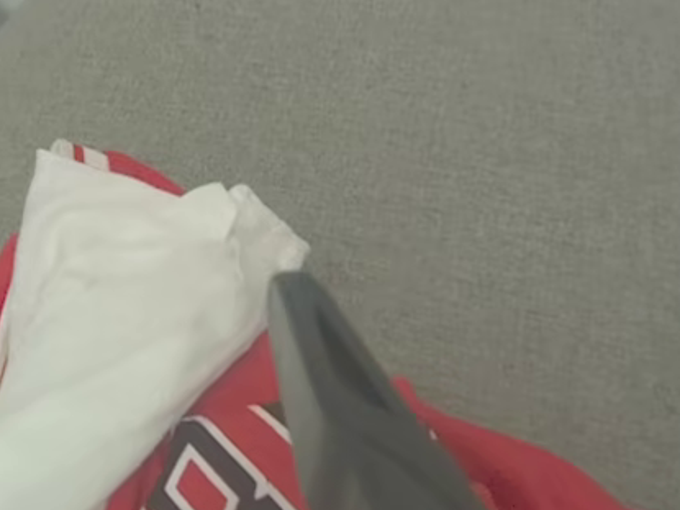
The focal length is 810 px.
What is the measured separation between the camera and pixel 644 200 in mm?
313

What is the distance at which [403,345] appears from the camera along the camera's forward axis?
273 mm

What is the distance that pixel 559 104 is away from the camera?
342mm

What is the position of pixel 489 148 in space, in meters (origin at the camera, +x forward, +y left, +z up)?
(0.324, -0.054, 0.041)

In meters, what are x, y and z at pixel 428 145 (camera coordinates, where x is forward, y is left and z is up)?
(0.324, -0.032, 0.043)

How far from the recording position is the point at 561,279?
291 mm

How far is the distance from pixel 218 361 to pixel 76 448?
0.04 m

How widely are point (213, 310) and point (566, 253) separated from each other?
145mm

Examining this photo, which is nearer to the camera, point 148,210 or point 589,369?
point 148,210

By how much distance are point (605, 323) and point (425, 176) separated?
0.263 feet

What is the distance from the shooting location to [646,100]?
0.34m

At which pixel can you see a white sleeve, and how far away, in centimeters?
[104, 335], 19.3 centimeters

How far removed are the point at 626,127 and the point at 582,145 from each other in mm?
20

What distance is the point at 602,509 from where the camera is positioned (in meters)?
0.22

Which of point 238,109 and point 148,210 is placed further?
point 238,109

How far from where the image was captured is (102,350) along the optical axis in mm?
190

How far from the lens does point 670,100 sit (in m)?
0.34

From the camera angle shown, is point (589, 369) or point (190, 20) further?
point (190, 20)
